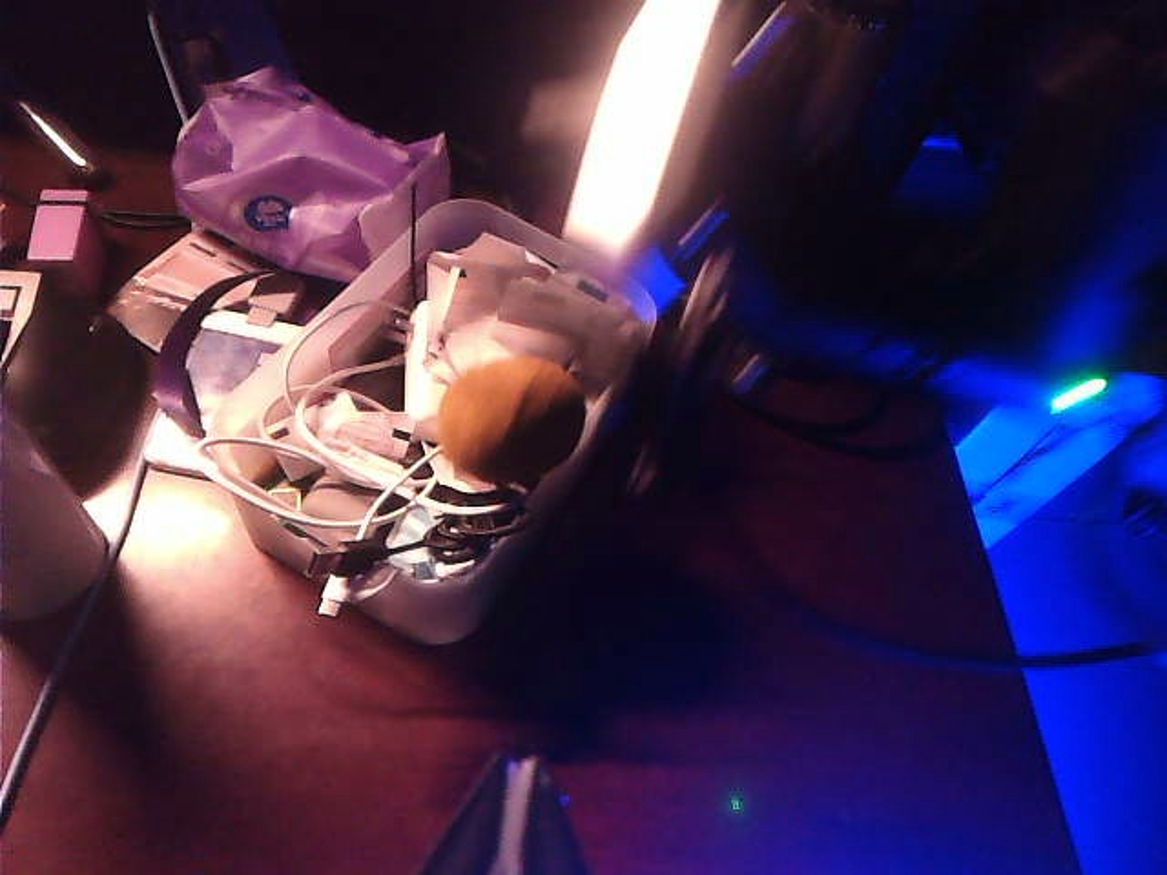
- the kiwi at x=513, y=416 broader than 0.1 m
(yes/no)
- no
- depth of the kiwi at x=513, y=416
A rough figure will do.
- 14 in
